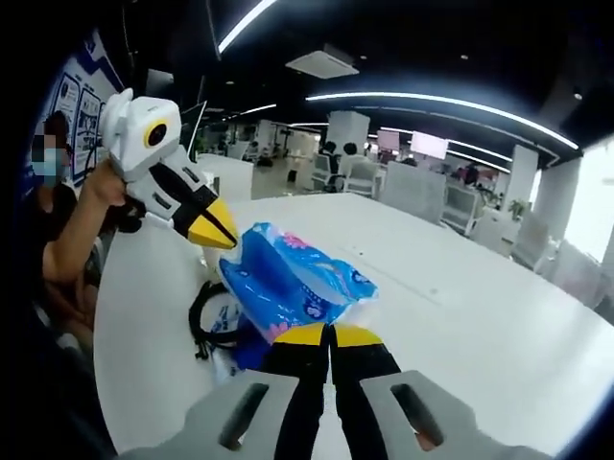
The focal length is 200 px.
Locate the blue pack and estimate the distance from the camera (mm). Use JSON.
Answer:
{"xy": [288, 283], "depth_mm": 160}

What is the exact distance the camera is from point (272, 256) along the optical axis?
17.8 cm

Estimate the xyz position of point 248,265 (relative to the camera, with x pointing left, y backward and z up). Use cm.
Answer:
(7.1, -18.2, -3.0)

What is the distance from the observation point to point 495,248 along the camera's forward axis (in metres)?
1.945

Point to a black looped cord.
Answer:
[203, 321]

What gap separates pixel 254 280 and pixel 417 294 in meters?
0.337

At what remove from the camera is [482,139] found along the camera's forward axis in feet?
11.181

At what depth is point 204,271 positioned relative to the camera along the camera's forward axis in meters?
0.341

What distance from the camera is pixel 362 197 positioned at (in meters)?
1.142

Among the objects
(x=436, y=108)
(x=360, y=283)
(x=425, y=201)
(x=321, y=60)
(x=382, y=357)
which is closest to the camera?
(x=382, y=357)

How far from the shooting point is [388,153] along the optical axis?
3551 millimetres

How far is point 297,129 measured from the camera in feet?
16.858

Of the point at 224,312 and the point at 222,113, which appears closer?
the point at 224,312

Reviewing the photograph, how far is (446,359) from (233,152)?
316.3cm

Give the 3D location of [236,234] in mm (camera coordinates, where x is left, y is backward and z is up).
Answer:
(93, -201, 0)

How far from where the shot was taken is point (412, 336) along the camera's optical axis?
0.271 metres

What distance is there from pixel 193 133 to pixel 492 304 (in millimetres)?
1044

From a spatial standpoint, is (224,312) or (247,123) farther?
(247,123)

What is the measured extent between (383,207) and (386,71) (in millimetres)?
3083
